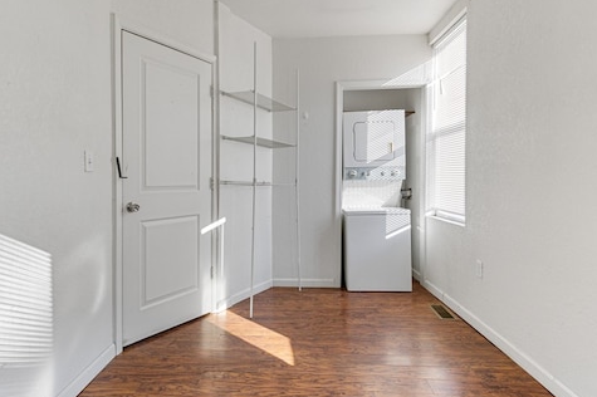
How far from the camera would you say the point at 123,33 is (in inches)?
81.8

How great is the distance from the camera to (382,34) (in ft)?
11.5

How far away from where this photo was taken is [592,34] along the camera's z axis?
1624 millimetres

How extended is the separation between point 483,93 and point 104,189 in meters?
2.49

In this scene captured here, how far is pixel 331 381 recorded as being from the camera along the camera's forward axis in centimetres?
196

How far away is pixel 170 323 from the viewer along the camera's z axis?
8.28 ft

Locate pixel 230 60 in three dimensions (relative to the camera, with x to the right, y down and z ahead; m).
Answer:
(-0.57, -1.14, 2.95)

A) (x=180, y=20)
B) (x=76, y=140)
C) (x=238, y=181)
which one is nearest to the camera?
(x=76, y=140)

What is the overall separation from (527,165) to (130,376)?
2420mm

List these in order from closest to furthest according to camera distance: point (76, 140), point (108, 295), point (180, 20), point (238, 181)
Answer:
point (76, 140) < point (108, 295) < point (180, 20) < point (238, 181)

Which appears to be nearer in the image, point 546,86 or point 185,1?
point 546,86

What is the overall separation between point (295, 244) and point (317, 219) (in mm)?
324

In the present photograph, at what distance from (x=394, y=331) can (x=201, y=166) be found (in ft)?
5.89

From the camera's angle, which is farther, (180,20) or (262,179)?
(262,179)

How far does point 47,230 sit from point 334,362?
1.65 m

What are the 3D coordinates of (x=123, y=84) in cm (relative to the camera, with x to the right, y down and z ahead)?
(-106, -69, 211)

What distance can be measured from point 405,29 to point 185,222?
2639 mm

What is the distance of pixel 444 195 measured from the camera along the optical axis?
134 inches

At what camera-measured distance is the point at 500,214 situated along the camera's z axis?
2.36 metres

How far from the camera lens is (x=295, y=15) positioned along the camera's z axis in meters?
3.03

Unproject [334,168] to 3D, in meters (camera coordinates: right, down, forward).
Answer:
(0.34, -0.30, 3.61)

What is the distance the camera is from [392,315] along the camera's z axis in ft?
9.62

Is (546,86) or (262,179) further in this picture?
(262,179)
